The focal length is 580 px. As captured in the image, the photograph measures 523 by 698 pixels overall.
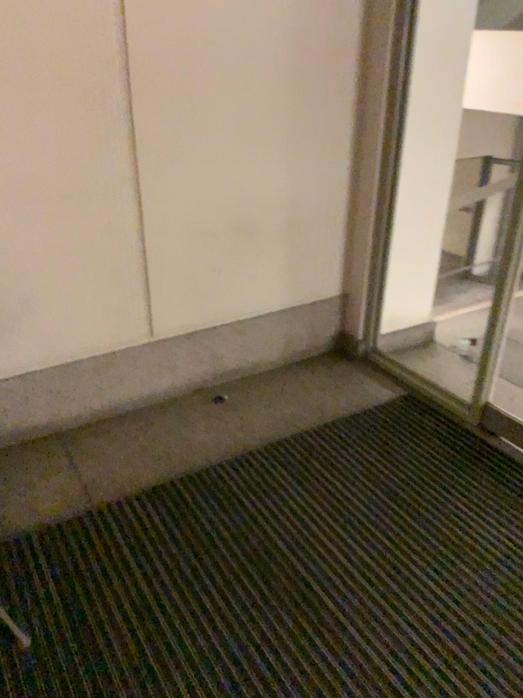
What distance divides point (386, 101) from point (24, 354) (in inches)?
67.2

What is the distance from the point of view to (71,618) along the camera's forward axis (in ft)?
5.07

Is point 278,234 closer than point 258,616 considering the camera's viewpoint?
No

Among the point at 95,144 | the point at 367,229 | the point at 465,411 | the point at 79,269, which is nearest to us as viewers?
the point at 95,144

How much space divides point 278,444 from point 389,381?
0.69 meters

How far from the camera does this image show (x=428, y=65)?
2.37 m

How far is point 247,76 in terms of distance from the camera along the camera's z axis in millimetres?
2096

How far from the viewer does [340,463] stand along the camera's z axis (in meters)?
2.12

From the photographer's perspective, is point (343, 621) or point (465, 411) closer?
point (343, 621)

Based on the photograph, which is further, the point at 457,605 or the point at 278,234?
the point at 278,234

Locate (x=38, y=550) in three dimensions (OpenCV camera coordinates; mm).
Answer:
(-663, 624, 1742)

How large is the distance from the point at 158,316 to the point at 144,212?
1.38 ft

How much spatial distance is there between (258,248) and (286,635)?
1.47 metres

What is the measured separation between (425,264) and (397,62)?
96 centimetres

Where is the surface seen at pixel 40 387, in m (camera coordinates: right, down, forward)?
(-0.81, 0.17, 2.16)

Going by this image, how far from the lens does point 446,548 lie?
5.81ft

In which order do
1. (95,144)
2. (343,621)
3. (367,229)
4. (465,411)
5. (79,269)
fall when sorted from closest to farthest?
1. (343,621)
2. (95,144)
3. (79,269)
4. (465,411)
5. (367,229)

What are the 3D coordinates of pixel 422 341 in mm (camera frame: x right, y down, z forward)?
(832, -3, 3004)

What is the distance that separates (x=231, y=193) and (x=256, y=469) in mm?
1045

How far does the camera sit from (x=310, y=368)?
2742mm

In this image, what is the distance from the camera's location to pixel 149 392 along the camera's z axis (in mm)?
2426

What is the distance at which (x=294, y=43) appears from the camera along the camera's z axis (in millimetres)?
2139

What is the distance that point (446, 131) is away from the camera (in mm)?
2545
